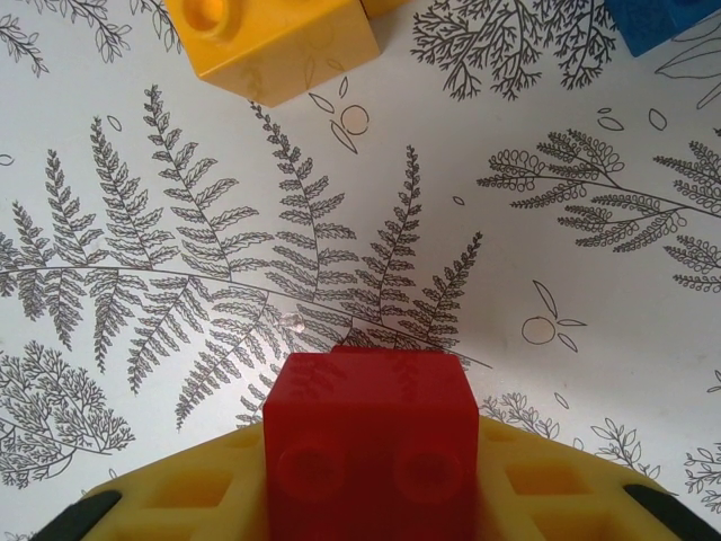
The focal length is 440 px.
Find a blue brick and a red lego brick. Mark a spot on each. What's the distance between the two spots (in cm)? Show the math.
Blue brick: at (665, 20), depth ≈ 8.5 cm
Red lego brick: at (366, 433), depth ≈ 6.9 cm
Difference in the image plane ≈ 9.5 cm
Depth difference = 8.5 − 6.9 = 1.6 cm
Total distance = √(difference in the image plane² + depth difference²) = √(9.5² + 1.6²) = 9.6 cm
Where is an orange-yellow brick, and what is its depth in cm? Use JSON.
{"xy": [282, 40], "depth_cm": 7.7}
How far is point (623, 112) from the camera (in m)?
0.103
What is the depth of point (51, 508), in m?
0.157
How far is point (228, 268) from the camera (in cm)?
12.7
